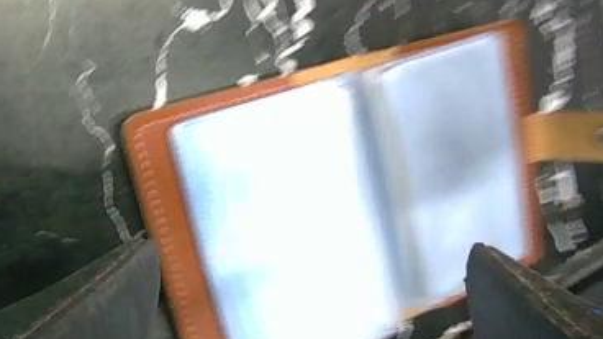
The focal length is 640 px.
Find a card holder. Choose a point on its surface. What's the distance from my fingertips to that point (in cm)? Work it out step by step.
Where the fingertips would meet: pixel (310, 260), depth ≈ 14.9 cm
Card holder: pixel (315, 197), depth ≈ 21.6 cm
Ahead = object depth - fingertip depth = 21.6 - 14.9 = 6.7 cm
Right of the fingertips ≈ 0.1 cm
Down from the fingertips ≈ -1.3 cm
Total distance = sqrt(ahead^2 + right^2 + down^2) = sqrt(6.7^2 + 0.1^2 + (-1.3)^2) = 6.8 cm
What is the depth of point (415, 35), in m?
0.24
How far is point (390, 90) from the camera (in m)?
0.22
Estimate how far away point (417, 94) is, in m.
0.23
